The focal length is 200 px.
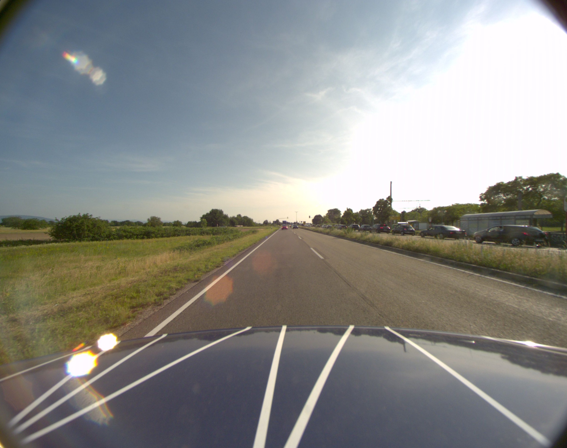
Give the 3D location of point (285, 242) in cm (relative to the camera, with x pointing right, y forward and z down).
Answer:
(11, 1845, 150)

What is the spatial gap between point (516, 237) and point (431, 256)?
11.1 meters

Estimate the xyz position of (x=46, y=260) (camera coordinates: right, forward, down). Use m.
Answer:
(-15.93, 13.29, 2.30)

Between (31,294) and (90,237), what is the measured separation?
29548 mm

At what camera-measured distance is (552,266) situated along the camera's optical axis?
475 centimetres

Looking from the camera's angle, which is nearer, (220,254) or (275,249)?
(220,254)

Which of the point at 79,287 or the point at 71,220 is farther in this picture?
the point at 71,220

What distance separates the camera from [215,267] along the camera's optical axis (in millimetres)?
8055

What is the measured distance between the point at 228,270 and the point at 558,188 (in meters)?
48.5

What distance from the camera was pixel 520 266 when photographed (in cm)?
521

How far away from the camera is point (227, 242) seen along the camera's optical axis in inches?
912

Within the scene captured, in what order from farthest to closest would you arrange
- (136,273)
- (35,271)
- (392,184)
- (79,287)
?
(392,184)
(35,271)
(136,273)
(79,287)

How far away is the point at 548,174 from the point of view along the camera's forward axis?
30207 millimetres

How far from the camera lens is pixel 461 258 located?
6.86m

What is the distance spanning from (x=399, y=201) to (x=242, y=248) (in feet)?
147

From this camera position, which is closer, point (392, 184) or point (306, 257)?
point (306, 257)

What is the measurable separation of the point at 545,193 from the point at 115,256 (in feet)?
173

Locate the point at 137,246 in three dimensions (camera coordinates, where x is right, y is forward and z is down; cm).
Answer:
(-1530, 2073, 209)

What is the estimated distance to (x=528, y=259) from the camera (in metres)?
5.94

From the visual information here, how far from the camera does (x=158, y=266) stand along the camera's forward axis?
10.4 m

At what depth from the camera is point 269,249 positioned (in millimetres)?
13571

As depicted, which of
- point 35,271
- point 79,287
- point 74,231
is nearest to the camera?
point 79,287

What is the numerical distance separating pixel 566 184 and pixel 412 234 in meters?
26.9
